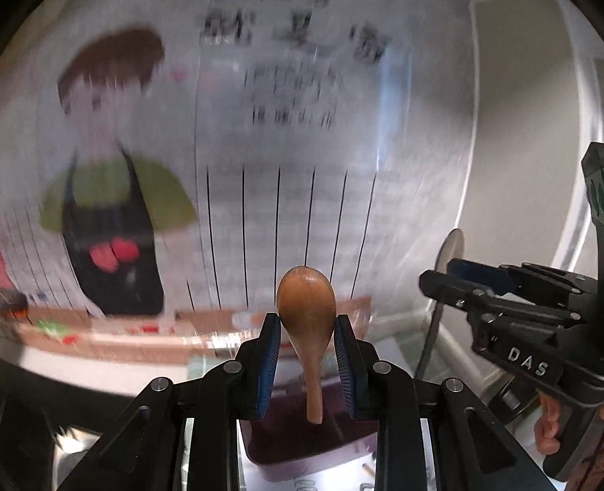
Operator: Please tell me the depth of the spot at (369, 213) as seen from the camera.
Robot: 12 in
Operator: closer to camera: the spot at (317, 290) or the spot at (143, 342)?
Robot: the spot at (317, 290)
Operator: Would you say the spot at (145, 187) or the spot at (375, 161) is farther from the camera?
Robot: the spot at (375, 161)
Operator: What's the depth of the spot at (317, 305) in this frame?
Robot: 5 in
Operator: So how far is the spot at (317, 290) from the spot at (401, 214)?
Robot: 10 in
Operator: What's the camera depth reading for the spot at (401, 214)?
Robot: 13 in
Operator: Straight-line distance, the spot at (143, 342) to the spot at (375, 161)?
Robot: 17 in
Operator: Say how far the spot at (317, 305) is from the spot at (369, 213).
Robot: 9 in
